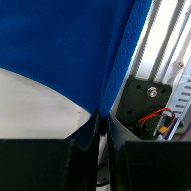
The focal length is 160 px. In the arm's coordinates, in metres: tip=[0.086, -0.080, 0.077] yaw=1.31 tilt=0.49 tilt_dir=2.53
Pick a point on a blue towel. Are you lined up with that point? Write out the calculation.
Blue towel: pixel (54, 41)
Going straight down, the gripper lands at: (94, 87)
Error right in the picture ≈ -0.044 m
Error up in the picture ≈ 0.055 m
Picture right, in the arm's axes = (cos(yaw), sin(yaw)) = (cos(1.31), sin(1.31)) = (0.258, 0.966)
Picture up, in the arm's axes = (-sin(yaw), cos(yaw)) = (-0.966, 0.258)
Move = error right × picture right + error up × picture up = -0.044 × (0.258, 0.966) + 0.055 × (-0.966, 0.258) = (-0.064, -0.028) m
New position = tip + move = (0.086, -0.080) + (-0.064, -0.028) = (0.022, -0.108) m
Length of the move = √((-0.064)² + (-0.028)²) = 0.070 m
Lined up (within 0.02 m)? 0.070 ≥ 0.02, so no
